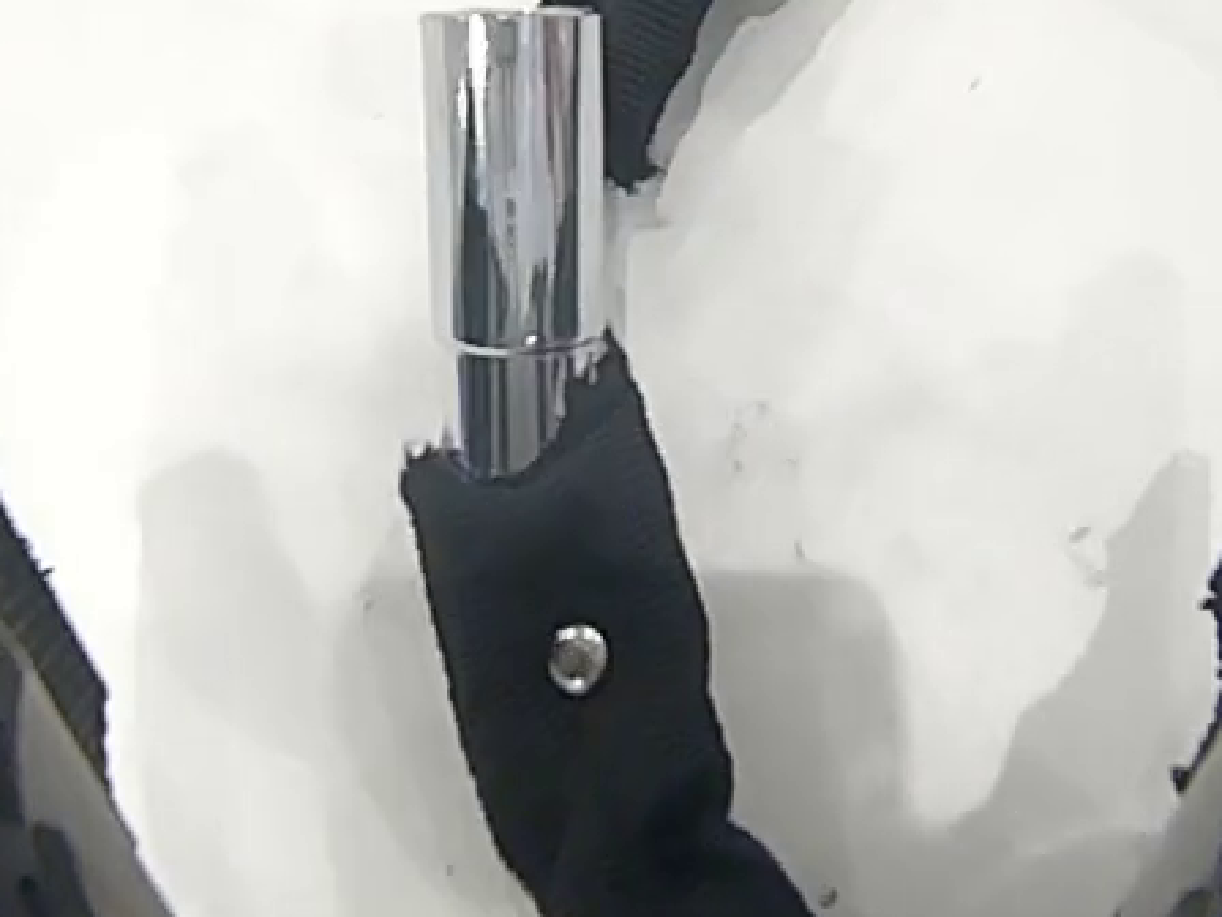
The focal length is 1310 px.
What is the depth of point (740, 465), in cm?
15.8
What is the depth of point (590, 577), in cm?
13.3
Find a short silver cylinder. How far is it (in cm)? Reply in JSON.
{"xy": [522, 211], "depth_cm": 12.6}
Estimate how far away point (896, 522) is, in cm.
15.3
